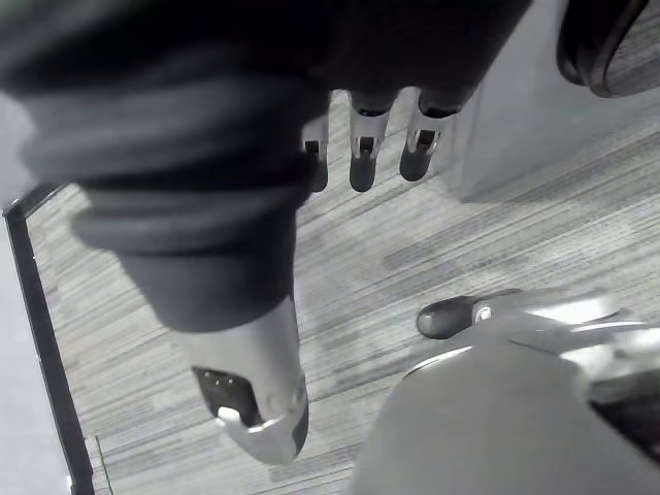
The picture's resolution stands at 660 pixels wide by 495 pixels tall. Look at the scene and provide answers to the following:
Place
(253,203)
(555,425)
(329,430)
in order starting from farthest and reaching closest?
(329,430) → (555,425) → (253,203)

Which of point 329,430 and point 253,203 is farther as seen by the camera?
point 329,430

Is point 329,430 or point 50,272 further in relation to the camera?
point 50,272

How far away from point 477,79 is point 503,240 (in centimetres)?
58.1

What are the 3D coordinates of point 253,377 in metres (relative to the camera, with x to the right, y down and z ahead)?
(-0.014, 0.024, 0.062)

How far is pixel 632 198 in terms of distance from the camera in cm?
51.9

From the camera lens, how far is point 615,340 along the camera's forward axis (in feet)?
0.596

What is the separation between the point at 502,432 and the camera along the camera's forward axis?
0.152 metres

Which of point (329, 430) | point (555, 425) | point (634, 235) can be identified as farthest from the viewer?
point (329, 430)

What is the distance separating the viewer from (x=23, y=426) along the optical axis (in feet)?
2.462

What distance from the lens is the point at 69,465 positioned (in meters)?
0.793

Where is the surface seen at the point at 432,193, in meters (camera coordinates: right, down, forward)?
(0.221, -0.130, 0.620)

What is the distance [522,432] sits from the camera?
0.149 meters

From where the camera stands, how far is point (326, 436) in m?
0.648

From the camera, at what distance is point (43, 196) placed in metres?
0.882

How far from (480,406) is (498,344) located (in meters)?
0.063

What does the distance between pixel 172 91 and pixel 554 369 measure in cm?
22.9

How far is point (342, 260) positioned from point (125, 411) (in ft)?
2.418

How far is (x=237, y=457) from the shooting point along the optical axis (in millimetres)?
705

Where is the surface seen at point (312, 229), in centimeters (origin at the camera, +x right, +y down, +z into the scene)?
(-2.0, -6.6, 70.5)

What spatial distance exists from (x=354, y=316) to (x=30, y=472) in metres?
0.874

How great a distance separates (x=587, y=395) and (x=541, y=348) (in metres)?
0.038
